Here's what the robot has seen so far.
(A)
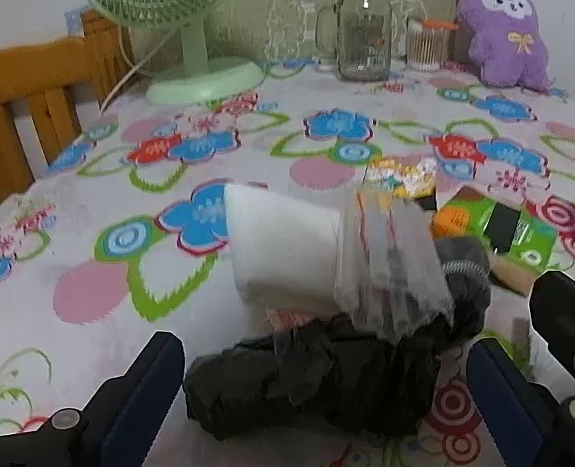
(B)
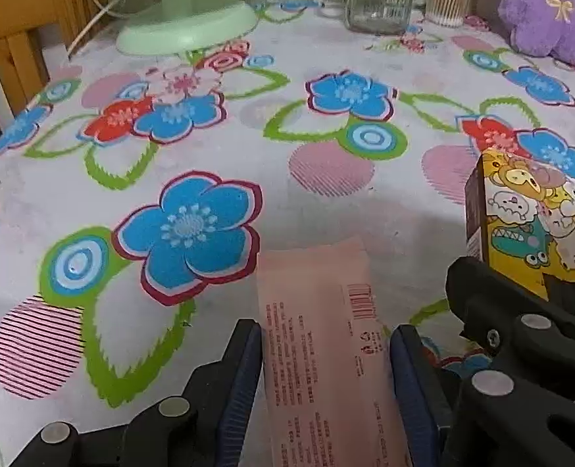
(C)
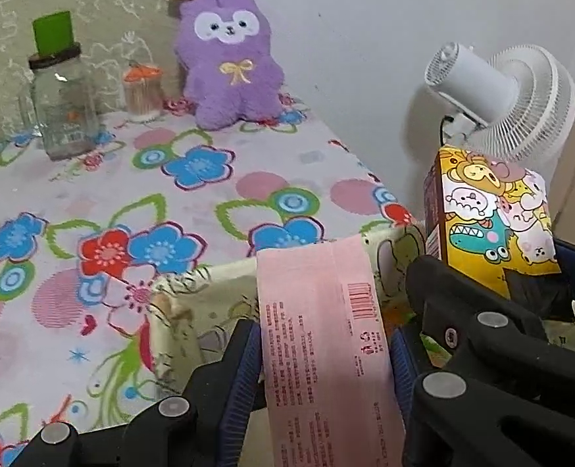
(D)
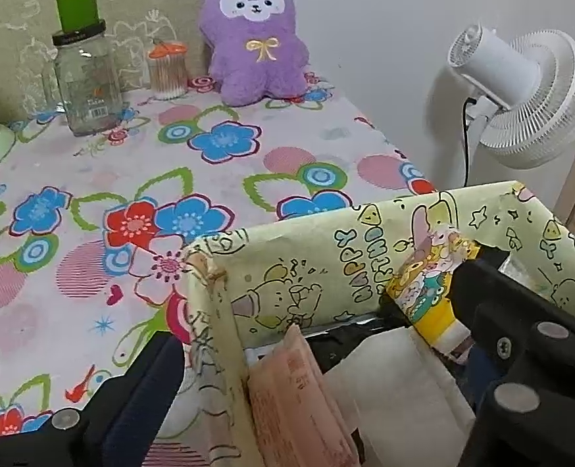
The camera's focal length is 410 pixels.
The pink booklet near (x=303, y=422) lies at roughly 15.4 centimeters from the camera.
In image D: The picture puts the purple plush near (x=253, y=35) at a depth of 48.2 centimeters.
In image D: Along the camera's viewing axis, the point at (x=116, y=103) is 47.8 centimeters out.
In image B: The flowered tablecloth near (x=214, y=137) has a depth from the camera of 27.6 centimeters.
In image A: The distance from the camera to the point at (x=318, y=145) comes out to 36.7 centimeters.
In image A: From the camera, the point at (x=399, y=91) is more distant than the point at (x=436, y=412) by 32.8 centimeters.
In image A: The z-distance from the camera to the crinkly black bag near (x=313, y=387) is 13.5 centimeters.
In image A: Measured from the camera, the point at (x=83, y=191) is 33.8 centimeters away.
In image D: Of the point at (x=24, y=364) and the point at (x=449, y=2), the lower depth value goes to the point at (x=24, y=364).
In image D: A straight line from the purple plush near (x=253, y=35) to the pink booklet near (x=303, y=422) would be 47.2 centimeters long.
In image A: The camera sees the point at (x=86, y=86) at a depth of 63.9 centimeters.
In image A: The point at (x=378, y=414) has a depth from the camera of 14.3 centimeters.
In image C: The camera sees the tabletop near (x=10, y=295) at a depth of 29.5 centimeters.
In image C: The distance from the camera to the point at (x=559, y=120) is 53.1 centimeters.
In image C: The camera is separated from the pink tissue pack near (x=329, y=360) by 11.4 centimeters.
